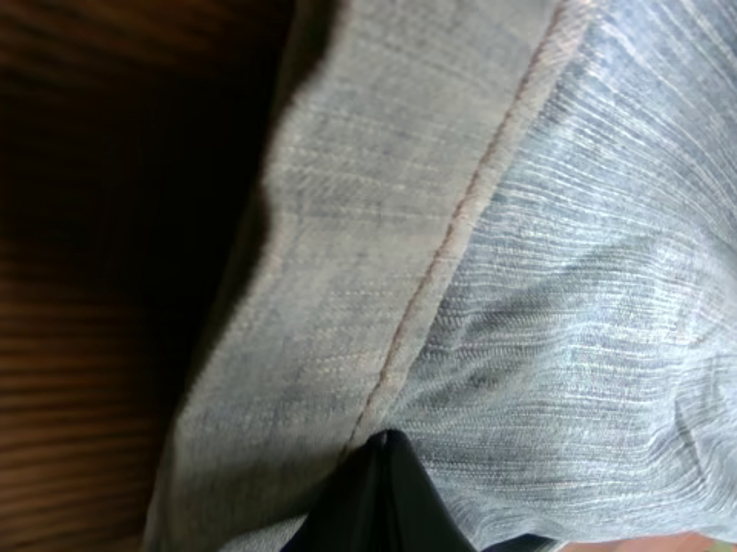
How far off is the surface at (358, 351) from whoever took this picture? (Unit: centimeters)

approx. 8 centimeters

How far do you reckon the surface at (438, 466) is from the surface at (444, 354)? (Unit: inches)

approx. 1 inch

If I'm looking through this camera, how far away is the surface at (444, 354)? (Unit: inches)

approx. 3 inches

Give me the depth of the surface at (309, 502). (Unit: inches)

approx. 3 inches

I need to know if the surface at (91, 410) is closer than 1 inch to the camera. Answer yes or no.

no

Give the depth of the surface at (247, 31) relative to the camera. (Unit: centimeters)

approx. 5 centimeters

